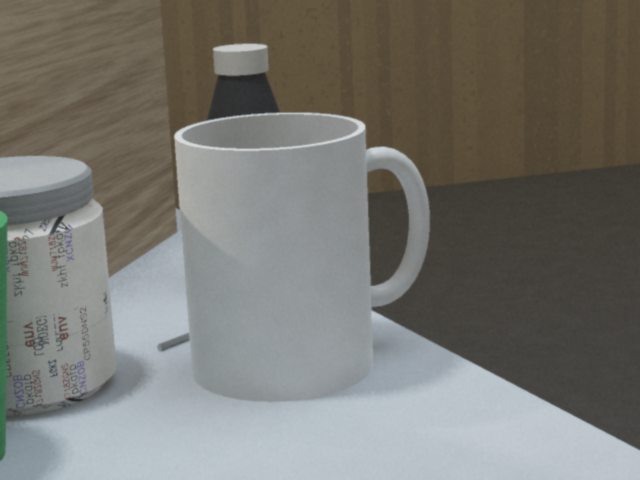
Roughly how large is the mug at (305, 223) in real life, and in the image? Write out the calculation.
Actual size ≈ 13.8 cm
Opposite edges: (297, 113), (318, 396)
Size in pixels = √((318 − 297)² + (396 − 113)²) = 284 px
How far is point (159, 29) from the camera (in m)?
0.824
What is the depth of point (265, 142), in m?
0.633
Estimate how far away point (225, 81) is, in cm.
72.3
